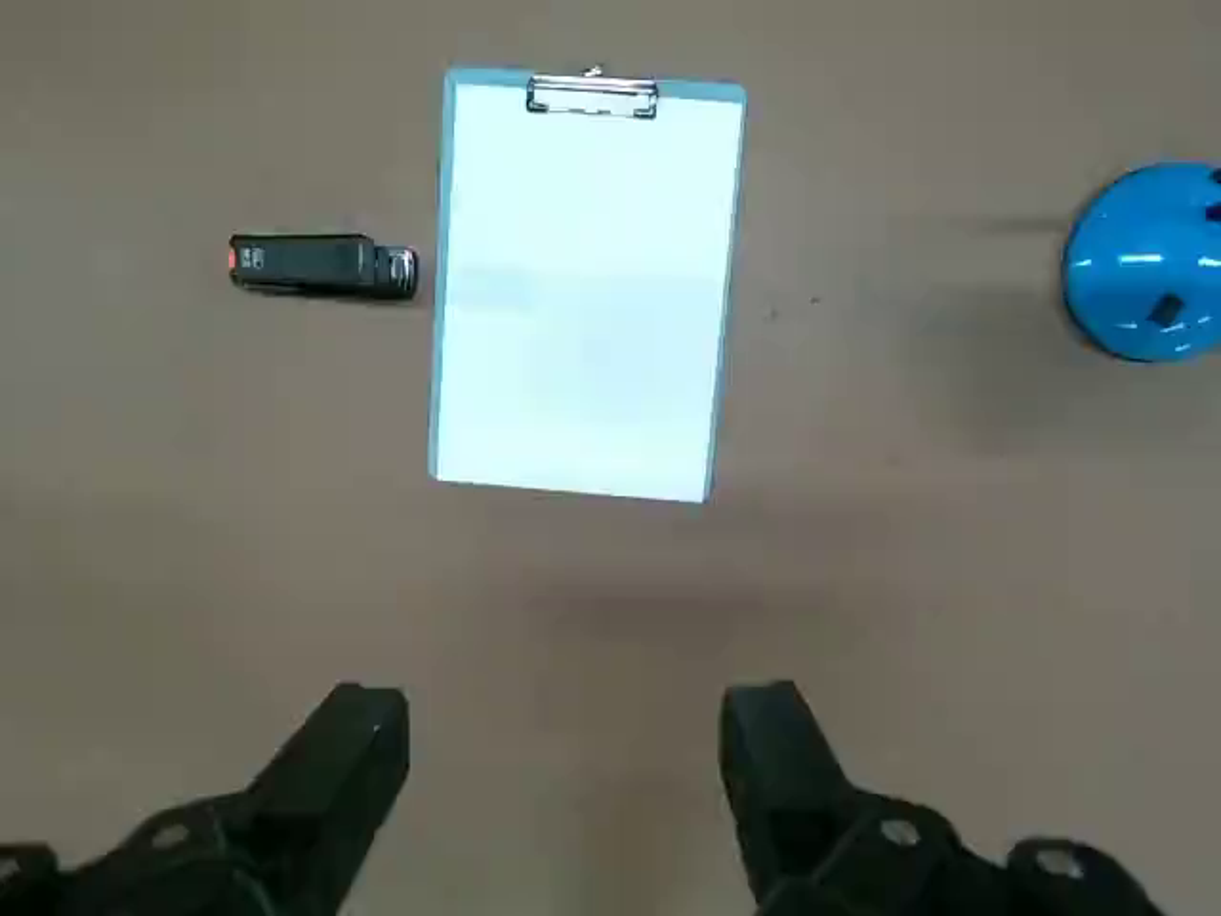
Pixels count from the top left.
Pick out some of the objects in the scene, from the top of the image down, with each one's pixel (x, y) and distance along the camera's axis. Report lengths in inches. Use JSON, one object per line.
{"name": "blue clipboard", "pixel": [588, 220], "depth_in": 21.5}
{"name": "blue helmet", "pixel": [1141, 266], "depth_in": 20.0}

